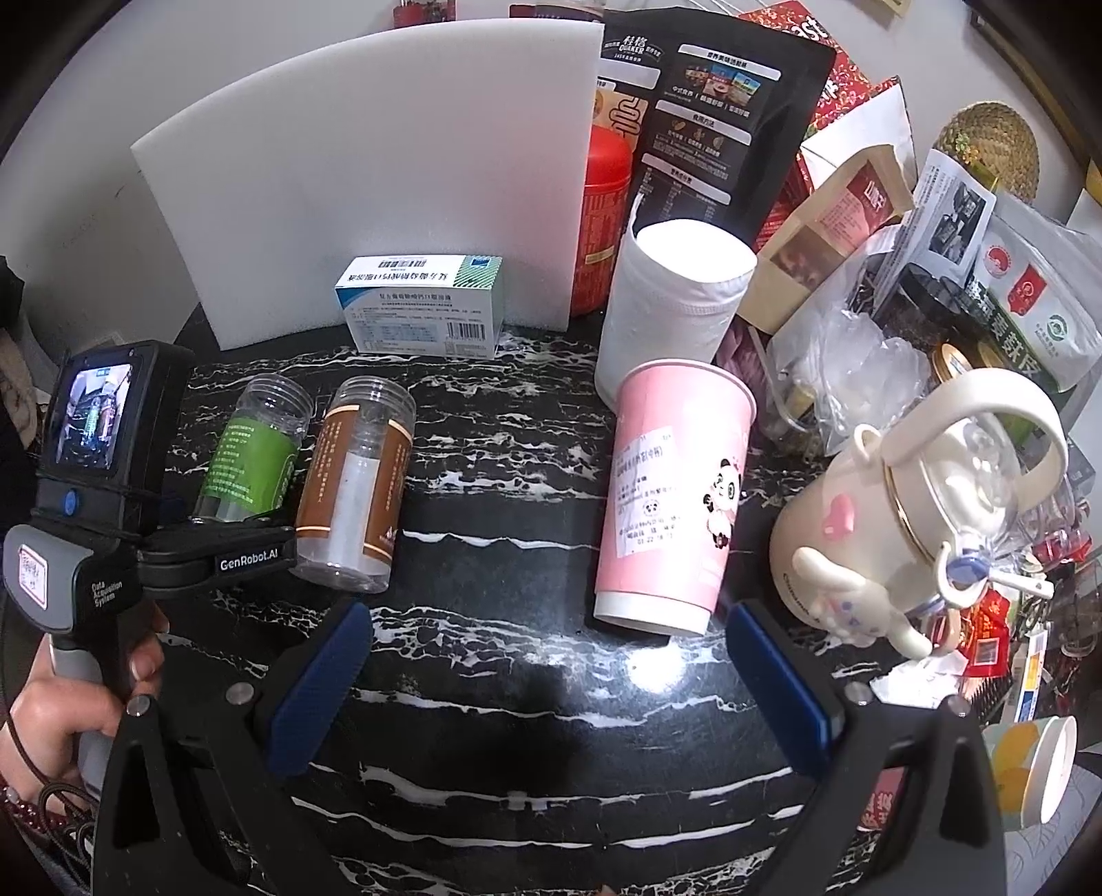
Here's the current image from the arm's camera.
Question: In a depth map from this camera where larger values mean farther, would the cream kettle have a smaller value than the pink paper cup?
Answer: yes

Question: Suppose the frame gets spun around a half turn. Would the pink paper cup then be to the left or right of the cream kettle?
Answer: right

Question: Would the cream kettle take up less of the picture if it were relocated to the pink paper cup's position?
Answer: yes

Question: Would light from a torch held at the cream kettle have to travel right or left across the picture to reach the pink paper cup?
Answer: left

Question: If y coordinates were measured upward from the bottom edge of the photo, which of the cream kettle or the white roll would have the smaller y?
Answer: the cream kettle

